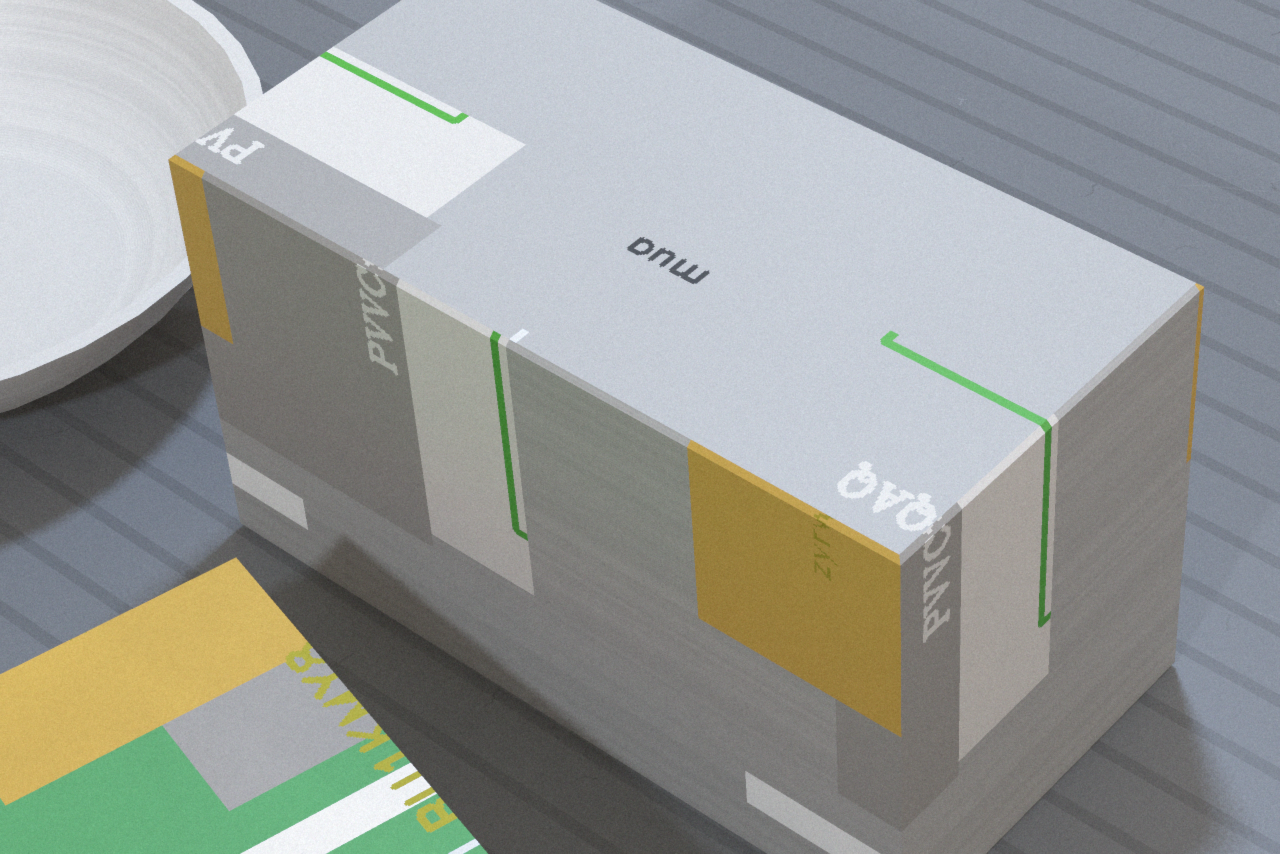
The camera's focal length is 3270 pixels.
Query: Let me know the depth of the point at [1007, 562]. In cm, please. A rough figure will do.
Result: 42 cm
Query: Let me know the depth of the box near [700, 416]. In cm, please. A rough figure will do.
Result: 42 cm
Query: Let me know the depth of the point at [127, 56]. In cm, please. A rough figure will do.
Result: 58 cm
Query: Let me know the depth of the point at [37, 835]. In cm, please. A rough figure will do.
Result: 42 cm
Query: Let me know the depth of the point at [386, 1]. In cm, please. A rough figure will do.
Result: 62 cm
